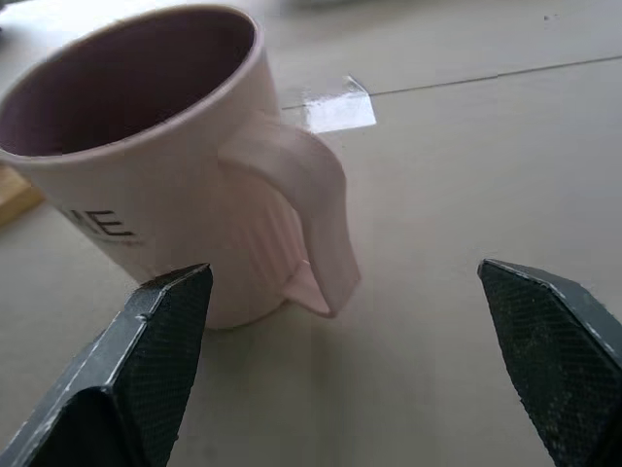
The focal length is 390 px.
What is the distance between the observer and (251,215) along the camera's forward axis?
11.3cm

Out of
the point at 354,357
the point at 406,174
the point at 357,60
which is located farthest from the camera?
the point at 357,60

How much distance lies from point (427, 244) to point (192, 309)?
10.3cm

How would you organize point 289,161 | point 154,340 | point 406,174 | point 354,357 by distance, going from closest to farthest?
point 154,340
point 289,161
point 354,357
point 406,174

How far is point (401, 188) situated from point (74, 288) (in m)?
0.165

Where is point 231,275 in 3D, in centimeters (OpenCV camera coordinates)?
(-2.4, 1.4, 12.5)

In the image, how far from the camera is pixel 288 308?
15.0 centimetres

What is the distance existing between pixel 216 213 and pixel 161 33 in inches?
2.86

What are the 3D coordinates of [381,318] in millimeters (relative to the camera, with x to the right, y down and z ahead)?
(27, 31, 138)

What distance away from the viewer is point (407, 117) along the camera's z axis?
0.216 metres

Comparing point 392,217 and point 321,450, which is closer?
point 321,450

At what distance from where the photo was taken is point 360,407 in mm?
122

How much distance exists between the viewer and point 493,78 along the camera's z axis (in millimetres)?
222

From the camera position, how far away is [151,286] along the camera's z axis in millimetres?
79

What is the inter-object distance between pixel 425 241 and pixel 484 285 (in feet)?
0.201

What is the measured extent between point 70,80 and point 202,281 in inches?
3.54

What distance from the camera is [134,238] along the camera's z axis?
0.106 metres

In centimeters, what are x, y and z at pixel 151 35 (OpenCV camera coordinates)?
(-5.3, -6.8, 13.1)

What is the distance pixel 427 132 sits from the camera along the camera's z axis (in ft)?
0.672

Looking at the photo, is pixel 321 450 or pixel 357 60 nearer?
pixel 321 450

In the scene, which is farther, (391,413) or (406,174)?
(406,174)

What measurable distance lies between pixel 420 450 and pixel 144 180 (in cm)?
10.7

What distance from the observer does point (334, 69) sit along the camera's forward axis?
25.7cm
